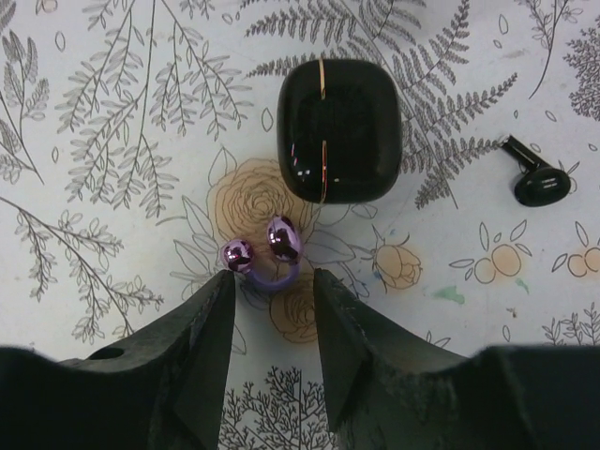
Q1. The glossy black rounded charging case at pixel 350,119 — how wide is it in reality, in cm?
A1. About 4 centimetres.

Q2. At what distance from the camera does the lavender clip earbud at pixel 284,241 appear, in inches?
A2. 6 inches.

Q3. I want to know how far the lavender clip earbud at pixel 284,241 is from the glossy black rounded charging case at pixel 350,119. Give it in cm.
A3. My estimate is 5 centimetres.

